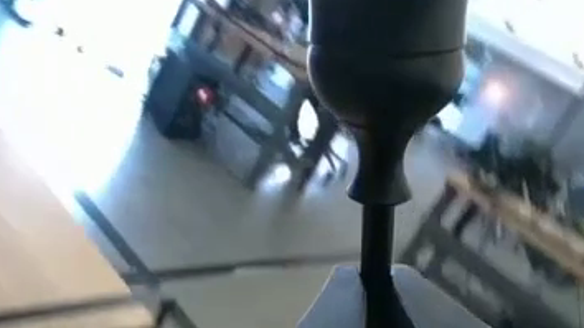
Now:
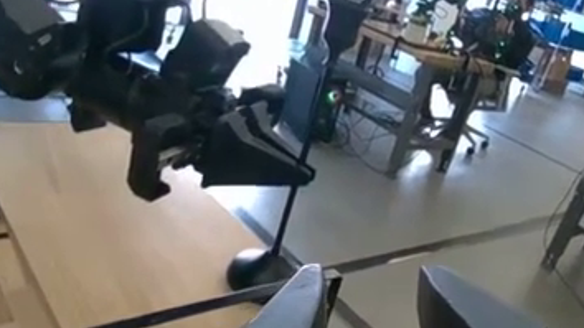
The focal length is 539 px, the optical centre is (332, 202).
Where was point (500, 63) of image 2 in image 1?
hidden
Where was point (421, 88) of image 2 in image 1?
[292, 105]
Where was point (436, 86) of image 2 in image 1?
[306, 106]
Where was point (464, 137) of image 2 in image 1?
[325, 160]
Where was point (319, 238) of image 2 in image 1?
[167, 238]
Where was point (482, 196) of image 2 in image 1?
[334, 220]
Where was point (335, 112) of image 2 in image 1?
[203, 112]
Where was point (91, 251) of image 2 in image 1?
out of view
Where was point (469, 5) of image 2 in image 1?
hidden
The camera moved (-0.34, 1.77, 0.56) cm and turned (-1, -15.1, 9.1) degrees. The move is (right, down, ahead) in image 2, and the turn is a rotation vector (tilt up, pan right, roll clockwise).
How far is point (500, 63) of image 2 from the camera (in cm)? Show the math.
Same point in image 1: hidden, so can't triangulate
Estimated depth ≈ 399.8 cm
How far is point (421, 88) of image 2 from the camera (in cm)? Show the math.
Same point in image 1: (292, 105)
Lens distortion: small
Without the rotation = (292, 105) rotated by (1, 15.1, -9.1) degrees = (419, 90)
Shift in x = 419 - 421 = -2 px, too small to triangulate
Estimated depth ≈ 342.6 cm
